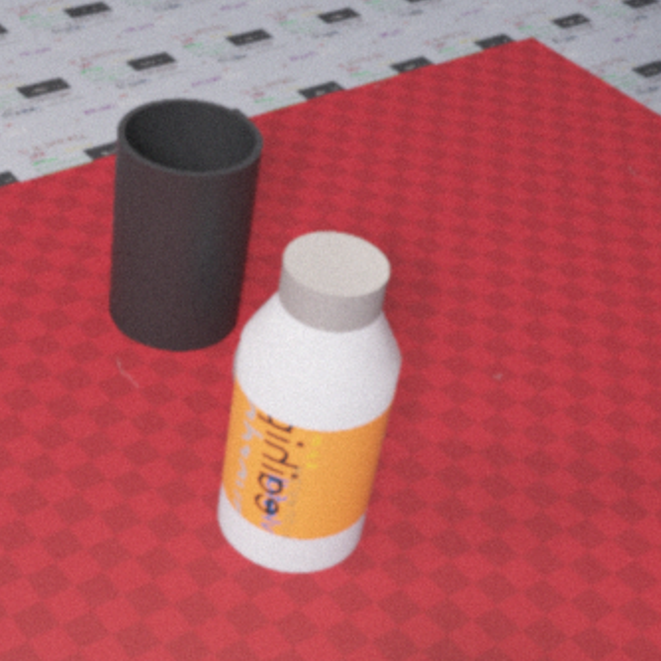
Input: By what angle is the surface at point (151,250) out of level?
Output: 89 deg.
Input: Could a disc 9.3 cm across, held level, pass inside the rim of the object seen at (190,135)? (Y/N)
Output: N.
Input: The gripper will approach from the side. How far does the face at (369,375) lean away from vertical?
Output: 28 deg.
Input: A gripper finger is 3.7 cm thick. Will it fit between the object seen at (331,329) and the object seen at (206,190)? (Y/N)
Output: Y.
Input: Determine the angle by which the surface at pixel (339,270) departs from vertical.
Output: 90 deg.
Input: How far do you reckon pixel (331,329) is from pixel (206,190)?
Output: 10.2 cm.
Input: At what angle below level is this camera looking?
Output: 38 deg.
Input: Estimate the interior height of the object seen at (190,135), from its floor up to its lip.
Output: 7.6 cm.
